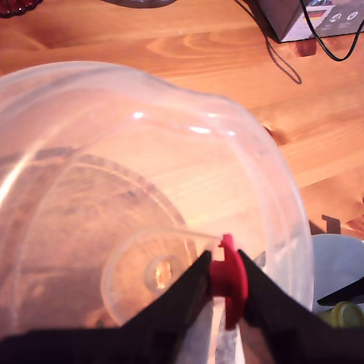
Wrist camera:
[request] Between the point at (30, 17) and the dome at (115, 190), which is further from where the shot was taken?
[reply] The point at (30, 17)
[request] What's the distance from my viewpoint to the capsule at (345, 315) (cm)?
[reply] 25 cm
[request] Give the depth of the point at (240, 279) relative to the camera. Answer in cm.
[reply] 10 cm
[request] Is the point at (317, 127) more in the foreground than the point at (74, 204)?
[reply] No
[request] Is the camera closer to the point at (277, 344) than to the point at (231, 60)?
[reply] Yes
